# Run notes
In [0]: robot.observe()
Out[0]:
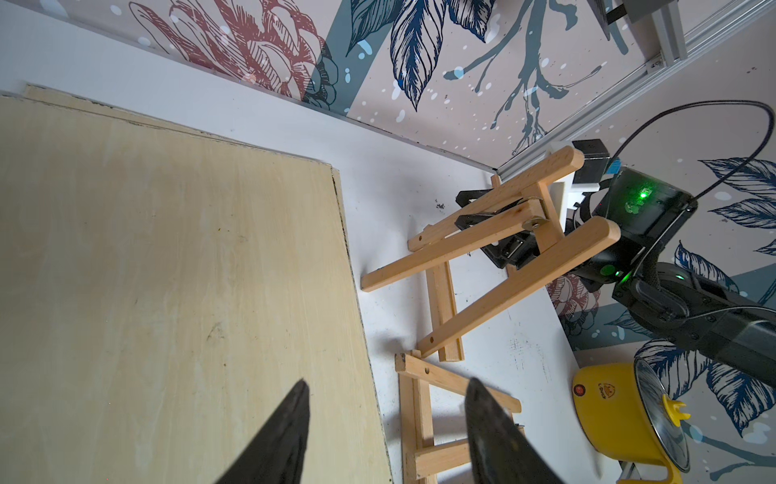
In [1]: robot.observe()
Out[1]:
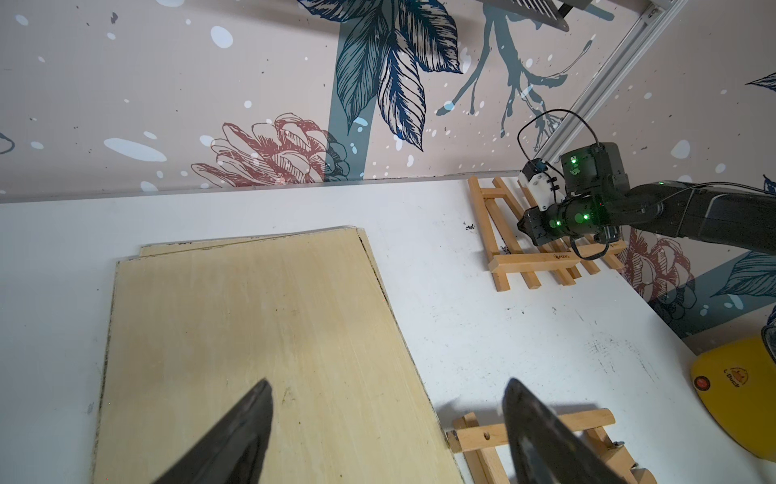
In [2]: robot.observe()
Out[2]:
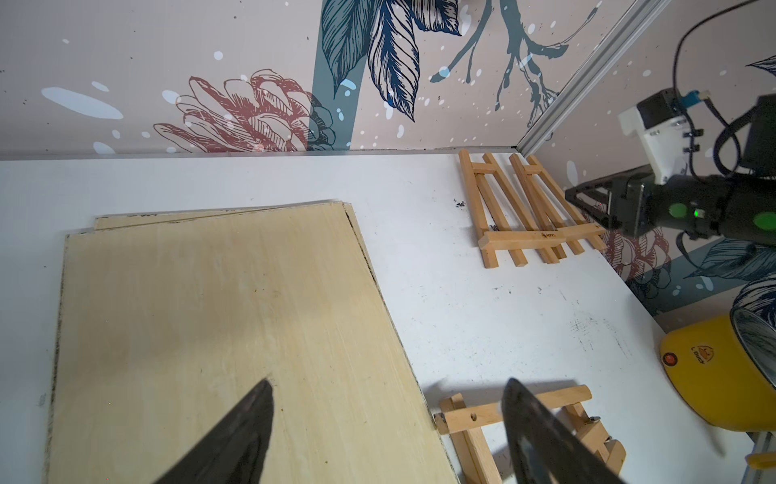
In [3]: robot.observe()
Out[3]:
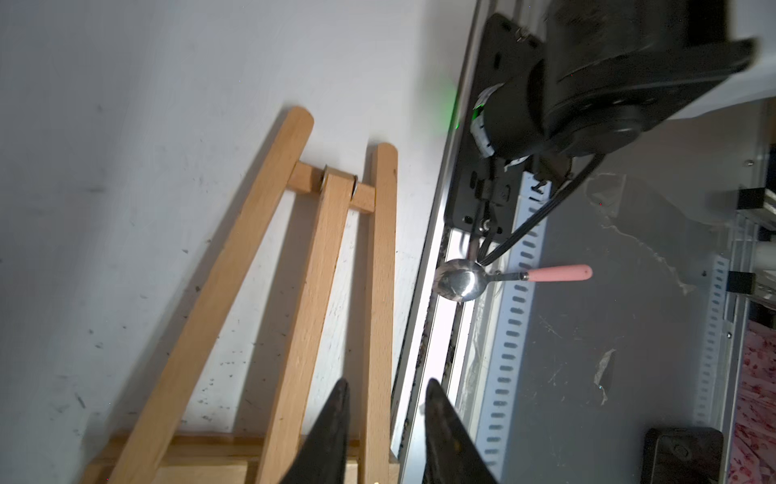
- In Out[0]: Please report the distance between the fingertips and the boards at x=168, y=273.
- About 23.3 cm from the boards at x=168, y=273.
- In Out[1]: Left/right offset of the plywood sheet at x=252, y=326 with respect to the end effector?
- Estimate: 15.4 cm to the left.
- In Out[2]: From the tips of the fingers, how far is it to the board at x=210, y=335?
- Close to 24.9 cm.
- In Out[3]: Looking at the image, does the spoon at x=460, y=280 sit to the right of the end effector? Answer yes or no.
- Yes.
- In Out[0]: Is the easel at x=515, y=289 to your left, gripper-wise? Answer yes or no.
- No.
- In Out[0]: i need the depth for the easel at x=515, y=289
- Around 25.4 cm.
